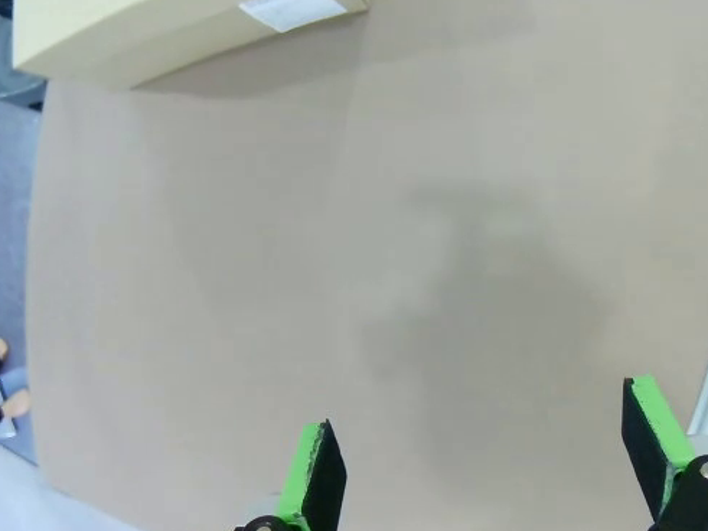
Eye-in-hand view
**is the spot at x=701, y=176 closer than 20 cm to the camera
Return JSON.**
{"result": false}

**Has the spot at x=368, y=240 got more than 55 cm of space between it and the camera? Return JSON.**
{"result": false}

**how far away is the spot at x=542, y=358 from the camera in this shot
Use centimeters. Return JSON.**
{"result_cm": 35.3}

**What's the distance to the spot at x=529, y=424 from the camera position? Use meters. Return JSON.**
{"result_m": 0.361}

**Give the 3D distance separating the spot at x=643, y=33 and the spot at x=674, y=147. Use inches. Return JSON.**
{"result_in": 3.4}

